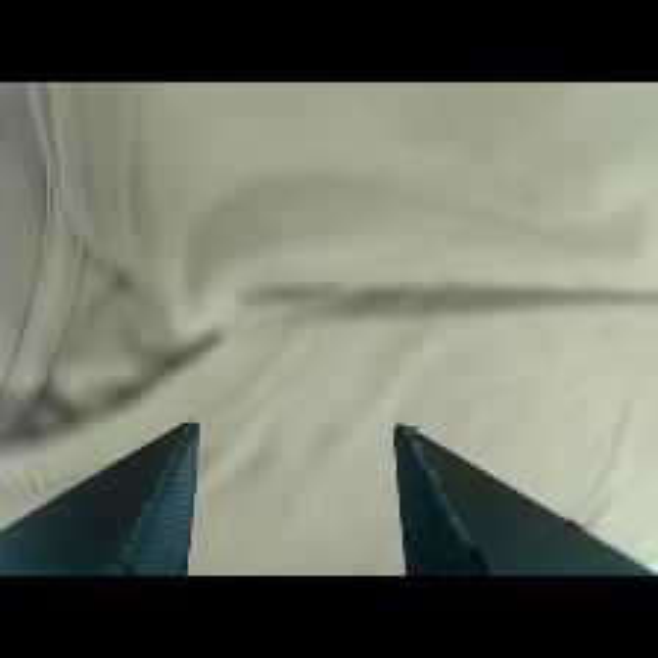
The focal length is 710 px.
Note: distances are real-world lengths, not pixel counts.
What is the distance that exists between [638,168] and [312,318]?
16.7cm

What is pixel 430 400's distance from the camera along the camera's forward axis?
31.4cm

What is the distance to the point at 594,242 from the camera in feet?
1.048

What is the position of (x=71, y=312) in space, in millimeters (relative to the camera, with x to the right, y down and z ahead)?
(-71, -8, 213)

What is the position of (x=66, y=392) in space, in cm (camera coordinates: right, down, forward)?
(-7.7, 1.6, 22.5)

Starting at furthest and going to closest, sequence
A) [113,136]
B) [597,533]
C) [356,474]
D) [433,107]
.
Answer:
[597,533]
[356,474]
[433,107]
[113,136]

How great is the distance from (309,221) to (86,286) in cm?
7.7

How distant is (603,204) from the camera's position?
310 mm

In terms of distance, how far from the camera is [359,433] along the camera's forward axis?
30.1 centimetres

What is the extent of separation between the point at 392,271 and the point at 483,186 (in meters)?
0.048

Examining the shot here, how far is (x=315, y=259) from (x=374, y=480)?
0.394 feet

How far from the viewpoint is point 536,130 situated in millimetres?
270

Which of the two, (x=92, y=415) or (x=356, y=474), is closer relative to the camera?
(x=92, y=415)

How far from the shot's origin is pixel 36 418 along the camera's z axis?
22.4 cm

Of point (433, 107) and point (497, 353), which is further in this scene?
point (497, 353)

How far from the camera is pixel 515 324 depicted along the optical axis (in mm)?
319

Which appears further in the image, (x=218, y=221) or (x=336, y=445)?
(x=336, y=445)

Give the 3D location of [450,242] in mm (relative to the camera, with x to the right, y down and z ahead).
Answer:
(56, -38, 276)

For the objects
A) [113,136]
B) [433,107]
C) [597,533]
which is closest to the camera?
[113,136]

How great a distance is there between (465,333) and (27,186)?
18.8 cm

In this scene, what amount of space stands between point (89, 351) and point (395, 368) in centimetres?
12.7

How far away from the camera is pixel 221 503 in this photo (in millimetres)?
281

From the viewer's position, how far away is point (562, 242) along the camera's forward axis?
0.309 meters
